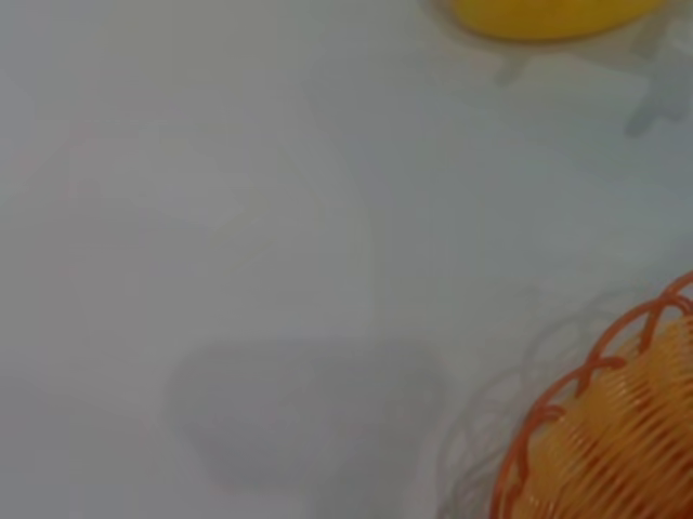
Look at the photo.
In camera coordinates, pixel (362, 94) has a depth of 356 mm.
The image puts pixel (23, 288) at a depth of 295 mm.
Between pixel (489, 491) and pixel (614, 281), the one more in the foreground is pixel (489, 491).
Measured from the camera, pixel (437, 325) is 274 mm away.
The camera is separated from pixel (366, 449) by 246 mm.
In camera coordinates, pixel (327, 309) has a depth of 281 mm.
